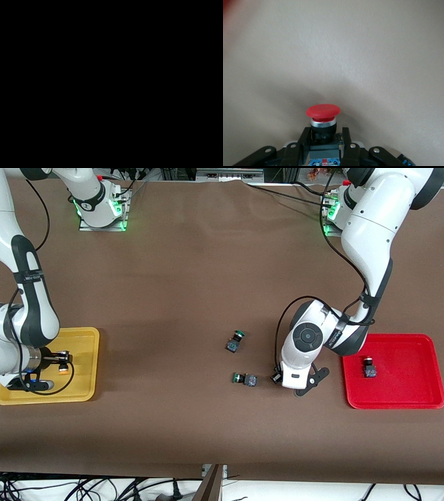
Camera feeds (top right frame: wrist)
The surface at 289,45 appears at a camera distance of 18 centimetres.
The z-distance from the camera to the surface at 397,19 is 18 centimetres.
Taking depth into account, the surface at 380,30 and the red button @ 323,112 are 13 centimetres apart.
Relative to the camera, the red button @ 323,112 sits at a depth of 14 centimetres.
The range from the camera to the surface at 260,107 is 18 centimetres.
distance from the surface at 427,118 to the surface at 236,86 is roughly 27 centimetres
